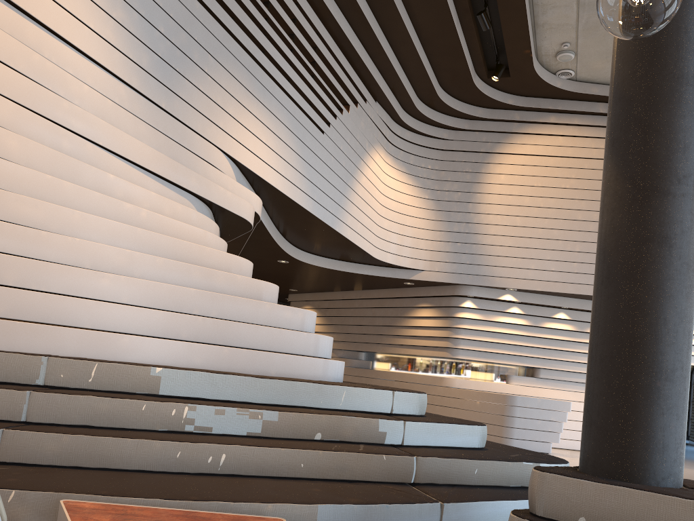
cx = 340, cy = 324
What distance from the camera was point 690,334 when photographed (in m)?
2.31

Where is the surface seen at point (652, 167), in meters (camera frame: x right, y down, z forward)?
(1.21, -0.61, 2.32)

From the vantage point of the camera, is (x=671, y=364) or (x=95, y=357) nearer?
(x=671, y=364)

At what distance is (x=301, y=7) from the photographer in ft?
22.3

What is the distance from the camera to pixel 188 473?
3.18m

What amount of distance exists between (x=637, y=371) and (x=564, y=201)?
8660 millimetres

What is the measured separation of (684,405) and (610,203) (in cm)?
84

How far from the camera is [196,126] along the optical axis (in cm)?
510

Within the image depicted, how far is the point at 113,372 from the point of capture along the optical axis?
3.37 metres

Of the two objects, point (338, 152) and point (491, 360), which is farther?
point (491, 360)

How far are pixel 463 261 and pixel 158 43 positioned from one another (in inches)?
269

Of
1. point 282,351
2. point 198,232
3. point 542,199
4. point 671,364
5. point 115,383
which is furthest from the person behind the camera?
point 542,199

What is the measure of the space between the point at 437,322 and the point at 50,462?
8746mm

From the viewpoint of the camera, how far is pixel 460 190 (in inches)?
411

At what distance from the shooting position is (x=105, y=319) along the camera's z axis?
3587mm

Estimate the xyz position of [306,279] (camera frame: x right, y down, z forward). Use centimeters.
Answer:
(-67, -90, 1191)

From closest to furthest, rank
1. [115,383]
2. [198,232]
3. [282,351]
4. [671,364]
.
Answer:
[671,364]
[115,383]
[282,351]
[198,232]

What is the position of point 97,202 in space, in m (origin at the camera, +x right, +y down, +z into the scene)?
(-1.58, -0.80, 3.89)

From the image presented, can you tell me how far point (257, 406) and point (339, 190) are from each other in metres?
5.12

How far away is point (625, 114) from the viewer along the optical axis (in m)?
2.42

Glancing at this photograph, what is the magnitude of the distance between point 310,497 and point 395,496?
0.52m

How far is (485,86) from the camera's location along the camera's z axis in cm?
982

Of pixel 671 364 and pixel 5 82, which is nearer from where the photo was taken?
pixel 671 364
